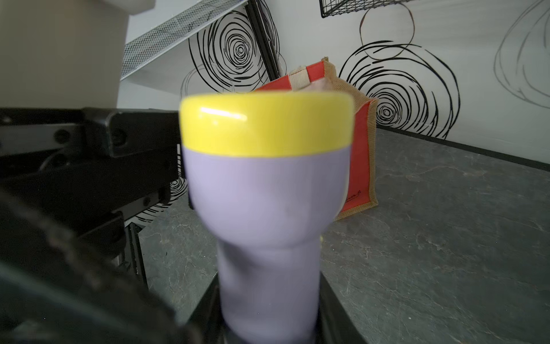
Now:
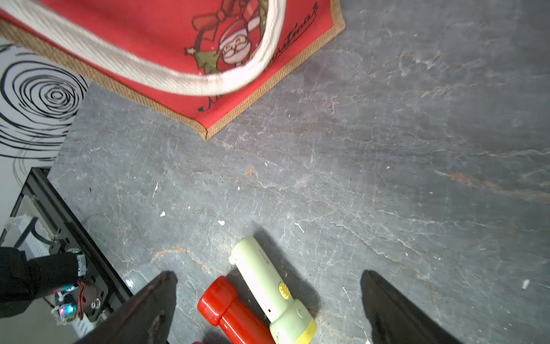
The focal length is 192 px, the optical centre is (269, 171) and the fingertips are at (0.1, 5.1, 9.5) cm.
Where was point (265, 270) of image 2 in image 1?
out of view
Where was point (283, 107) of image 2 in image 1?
[329, 241]
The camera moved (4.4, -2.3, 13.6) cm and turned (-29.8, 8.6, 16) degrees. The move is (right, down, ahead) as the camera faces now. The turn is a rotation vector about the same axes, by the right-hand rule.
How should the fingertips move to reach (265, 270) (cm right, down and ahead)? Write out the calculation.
Match in image 1: out of view, so can't triangulate
Depth ≈ 22.2 cm
Right of the camera ≈ -0.5 cm
Down from the camera ≈ 10.6 cm
Offset = (right, down, depth) − fingertips = (-0.5, 10.6, 22.2) − (0.1, 5.1, 9.5) = (-0.6, 5.5, 12.7) cm
Between the fingers? no
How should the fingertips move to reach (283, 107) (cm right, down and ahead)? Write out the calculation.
Match in image 1: (329, 241)
Lens distortion: small, but non-square pixels can throw off triangulation
Depth ≈ 27.6 cm
Right of the camera ≈ 2.0 cm
Down from the camera ≈ -8.6 cm
Offset = (right, down, depth) − fingertips = (2.0, -8.6, 27.6) − (0.1, 5.1, 9.5) = (1.9, -13.7, 18.1) cm
Between the fingers? no
